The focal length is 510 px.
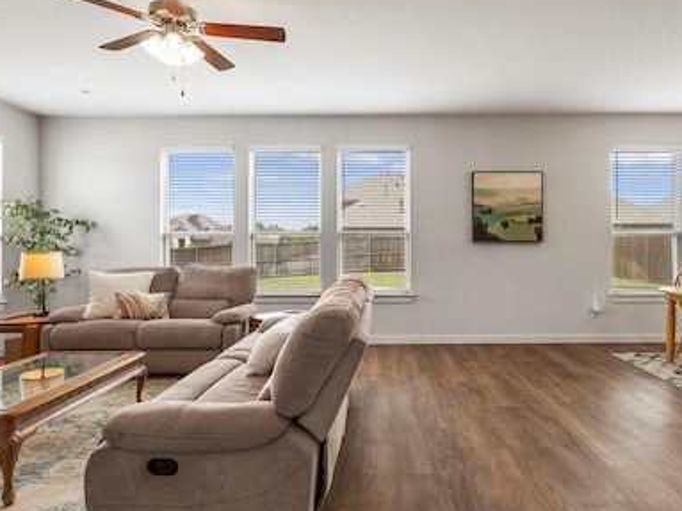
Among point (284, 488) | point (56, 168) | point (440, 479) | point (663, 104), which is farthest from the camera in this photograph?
point (56, 168)

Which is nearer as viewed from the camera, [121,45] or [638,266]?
[121,45]

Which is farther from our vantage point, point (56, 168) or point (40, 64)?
point (56, 168)

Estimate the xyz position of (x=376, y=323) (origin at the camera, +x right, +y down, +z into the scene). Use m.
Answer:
(0.44, 0.80, 6.04)

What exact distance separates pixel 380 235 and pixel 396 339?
123 cm

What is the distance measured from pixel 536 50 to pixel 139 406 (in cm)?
369

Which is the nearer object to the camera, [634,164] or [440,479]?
[440,479]

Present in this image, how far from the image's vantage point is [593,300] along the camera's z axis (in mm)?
5784

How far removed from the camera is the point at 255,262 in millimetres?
6190

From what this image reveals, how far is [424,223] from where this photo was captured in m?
5.95

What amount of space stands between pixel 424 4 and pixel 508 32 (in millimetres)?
768

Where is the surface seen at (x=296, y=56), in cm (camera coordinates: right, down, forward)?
(-35, -161, 412)

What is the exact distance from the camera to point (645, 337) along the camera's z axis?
5.76 meters

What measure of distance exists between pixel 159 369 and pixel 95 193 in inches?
107

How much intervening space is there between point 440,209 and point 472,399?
2.71 m

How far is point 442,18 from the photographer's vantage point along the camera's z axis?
337cm

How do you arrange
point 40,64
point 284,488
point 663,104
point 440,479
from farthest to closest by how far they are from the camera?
point 663,104
point 40,64
point 440,479
point 284,488

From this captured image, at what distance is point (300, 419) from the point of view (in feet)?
6.32

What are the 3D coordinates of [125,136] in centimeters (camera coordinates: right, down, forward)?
(-253, -142, 621)

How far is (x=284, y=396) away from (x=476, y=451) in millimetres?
1475

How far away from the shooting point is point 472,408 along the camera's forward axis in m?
3.55

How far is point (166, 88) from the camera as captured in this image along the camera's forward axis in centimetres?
509

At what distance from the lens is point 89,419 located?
11.3 ft
